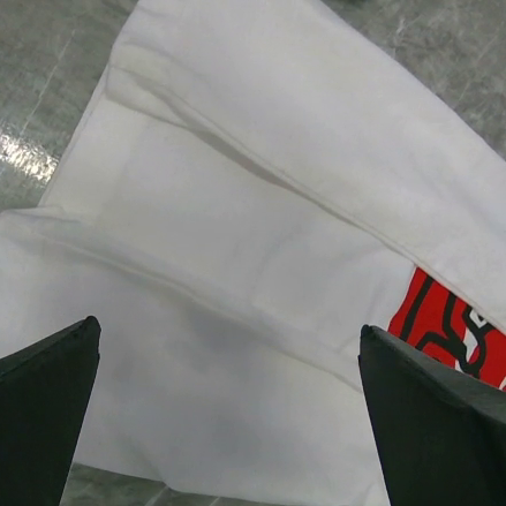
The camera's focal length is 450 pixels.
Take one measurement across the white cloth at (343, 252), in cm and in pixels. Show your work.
True size ≈ 28.0 cm
Opposite edges: (210, 494), (431, 95)
Apparent size = sqrt((431 - 210)^2 + (494 - 95)^2) = 456 px
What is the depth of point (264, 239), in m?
0.254
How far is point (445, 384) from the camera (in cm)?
9.3
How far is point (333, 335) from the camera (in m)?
0.277
